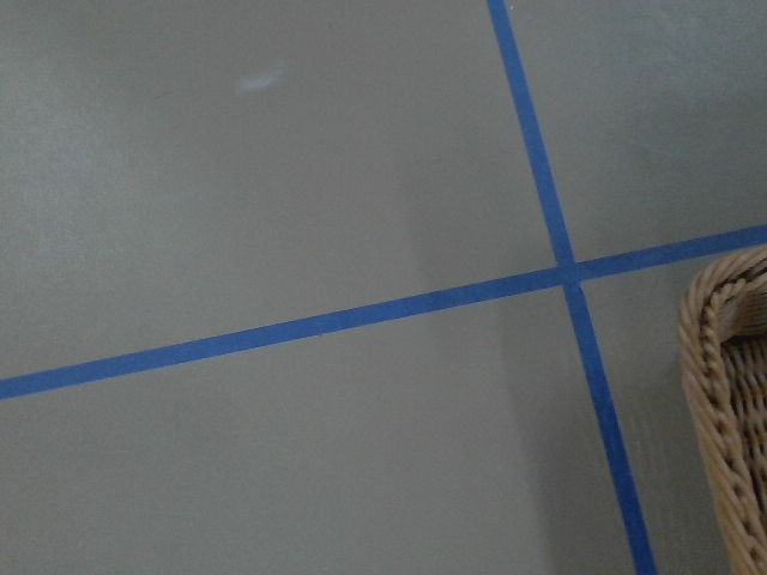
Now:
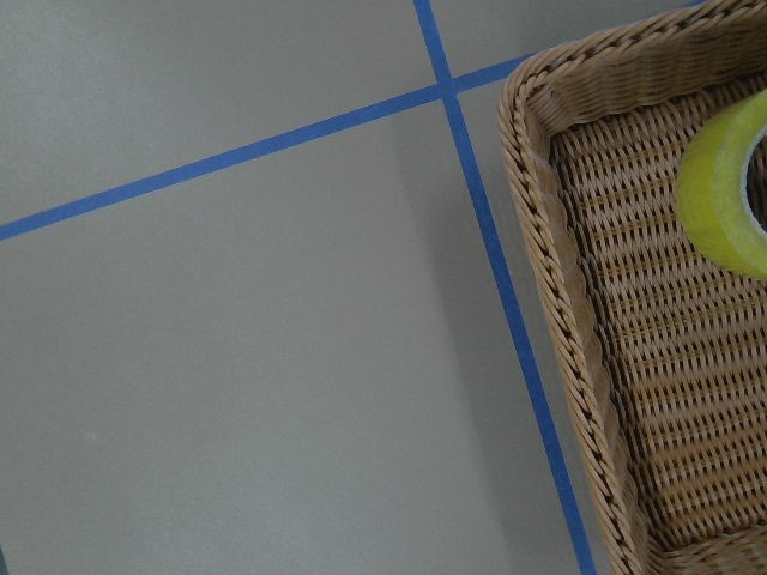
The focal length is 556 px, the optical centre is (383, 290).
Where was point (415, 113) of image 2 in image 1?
[528, 299]
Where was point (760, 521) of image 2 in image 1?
out of view
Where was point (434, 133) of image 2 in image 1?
[551, 327]
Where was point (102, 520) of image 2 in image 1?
out of view
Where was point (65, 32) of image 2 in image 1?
[92, 154]
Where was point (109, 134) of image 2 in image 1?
[127, 284]
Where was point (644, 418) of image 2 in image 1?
out of view
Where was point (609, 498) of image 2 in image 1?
out of view
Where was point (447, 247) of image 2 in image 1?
[565, 478]
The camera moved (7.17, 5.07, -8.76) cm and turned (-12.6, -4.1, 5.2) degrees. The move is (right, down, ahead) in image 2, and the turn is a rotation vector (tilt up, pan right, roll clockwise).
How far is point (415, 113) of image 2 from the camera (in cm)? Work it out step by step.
Match in image 1: (528, 299)
Lens distortion: small
Without the rotation = (528, 299) rotated by (12.6, 4.1, -5.2) degrees = (570, 158)
Disparity in x = 570 - 415 = 155 px
Pixels from centre = 570 - 383 = 187 px
Depth = (focal length * move right - pixels from centre * move ahead) / disparity = (556 * 7.17 - 187 * (-8.76)) / 155 = (3986.52 - (-1638.12)) / 155 = 5624.64 / 155 = 36.3 cm
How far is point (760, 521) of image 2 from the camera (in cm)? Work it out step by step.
Match in image 1: out of view, so can't triangulate
Depth: about 33.1 cm
